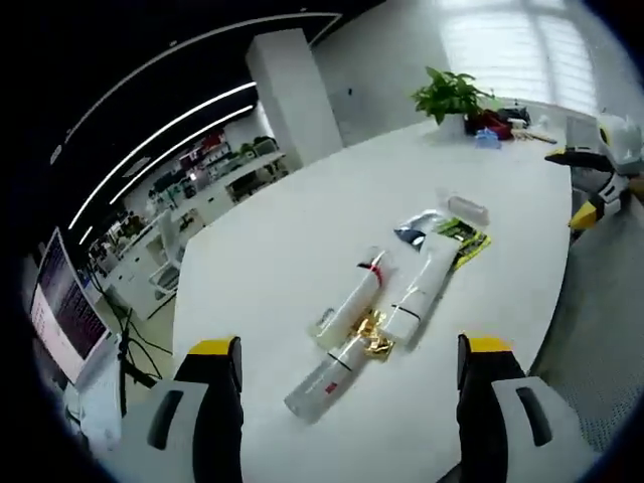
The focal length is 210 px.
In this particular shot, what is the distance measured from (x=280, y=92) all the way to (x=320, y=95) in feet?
1.896

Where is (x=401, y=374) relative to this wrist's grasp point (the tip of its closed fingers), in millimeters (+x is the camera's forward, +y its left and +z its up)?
(78, -69, -93)

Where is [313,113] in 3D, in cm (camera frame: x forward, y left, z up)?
(245.8, 40.2, 180.8)

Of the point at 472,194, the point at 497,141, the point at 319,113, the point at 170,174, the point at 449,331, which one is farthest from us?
the point at 170,174

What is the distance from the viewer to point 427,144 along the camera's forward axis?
0.823 meters

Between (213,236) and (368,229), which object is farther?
(213,236)

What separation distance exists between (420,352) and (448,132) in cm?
101.6

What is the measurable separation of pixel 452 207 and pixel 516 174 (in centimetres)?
30.9

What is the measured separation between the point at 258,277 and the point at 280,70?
9.133 ft

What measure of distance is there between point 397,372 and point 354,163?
2.711 ft

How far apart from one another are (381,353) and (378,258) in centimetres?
13.8

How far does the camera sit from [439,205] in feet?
1.405

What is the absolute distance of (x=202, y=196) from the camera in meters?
2.110

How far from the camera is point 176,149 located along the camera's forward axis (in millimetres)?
3362

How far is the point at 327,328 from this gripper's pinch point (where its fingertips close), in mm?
129

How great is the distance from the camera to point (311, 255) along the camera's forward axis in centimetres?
43.3

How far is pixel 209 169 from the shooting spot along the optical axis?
3547mm

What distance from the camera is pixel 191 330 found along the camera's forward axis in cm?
35.8

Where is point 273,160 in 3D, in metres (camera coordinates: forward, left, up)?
(2.191, 0.794, 0.982)

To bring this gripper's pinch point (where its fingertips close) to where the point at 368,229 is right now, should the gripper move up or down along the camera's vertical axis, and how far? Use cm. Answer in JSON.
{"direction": "up", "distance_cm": 8.6}

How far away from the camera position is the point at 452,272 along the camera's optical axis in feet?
0.942

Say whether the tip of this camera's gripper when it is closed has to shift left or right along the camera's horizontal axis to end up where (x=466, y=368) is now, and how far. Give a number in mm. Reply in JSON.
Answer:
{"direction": "right", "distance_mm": 58}

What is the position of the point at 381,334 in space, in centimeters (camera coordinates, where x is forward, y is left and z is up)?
(24.4, -4.8, -10.8)

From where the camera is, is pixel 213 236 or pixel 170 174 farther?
pixel 170 174

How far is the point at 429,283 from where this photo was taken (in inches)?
10.08

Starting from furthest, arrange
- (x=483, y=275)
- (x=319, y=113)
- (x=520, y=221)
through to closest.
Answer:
(x=319, y=113), (x=520, y=221), (x=483, y=275)
